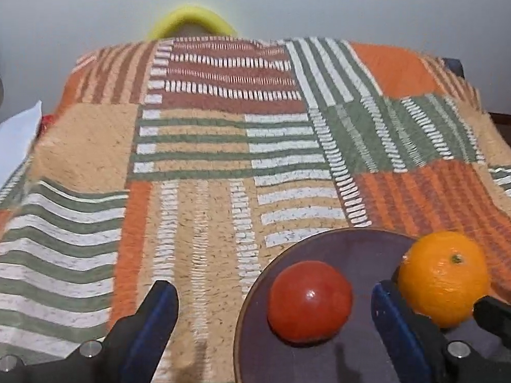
> Getting the red tomato at pixel (309, 301) to the orange at pixel (444, 278) means moving it which way on screen, right or left?
Right
> Is the red tomato at pixel (309, 301) too big across to fit between gripper fingers set to 9 cm?
No
